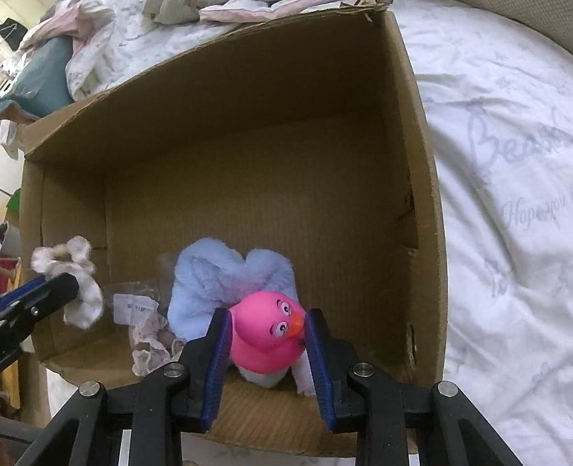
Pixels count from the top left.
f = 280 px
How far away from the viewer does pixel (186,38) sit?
Approximately 47cm

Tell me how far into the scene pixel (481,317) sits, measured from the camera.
Approximately 16cm

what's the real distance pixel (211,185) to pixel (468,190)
Approximately 21cm

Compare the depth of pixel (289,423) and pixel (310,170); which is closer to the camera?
Pixel (289,423)

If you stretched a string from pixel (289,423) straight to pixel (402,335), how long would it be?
Approximately 10cm

